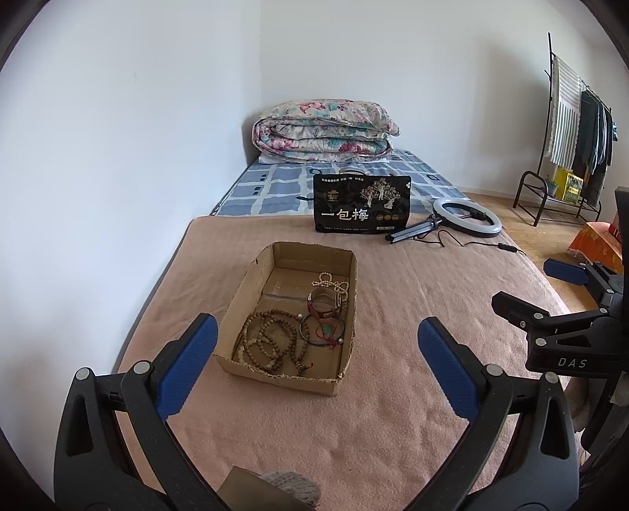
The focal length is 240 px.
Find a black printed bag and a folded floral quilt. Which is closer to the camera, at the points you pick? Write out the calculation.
Black printed bag: pixel (362, 204), depth ~ 56.6 cm
Folded floral quilt: pixel (324, 132), depth ~ 110.7 cm
Depths: 56.6 < 110.7
Closer to the camera: black printed bag
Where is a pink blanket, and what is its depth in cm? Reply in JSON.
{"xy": [393, 413], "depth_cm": 25.2}
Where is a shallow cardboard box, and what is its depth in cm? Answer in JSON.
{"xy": [244, 287], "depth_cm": 37.5}
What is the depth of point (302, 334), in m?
0.359
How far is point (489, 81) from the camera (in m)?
1.200
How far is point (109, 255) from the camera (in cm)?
30.8
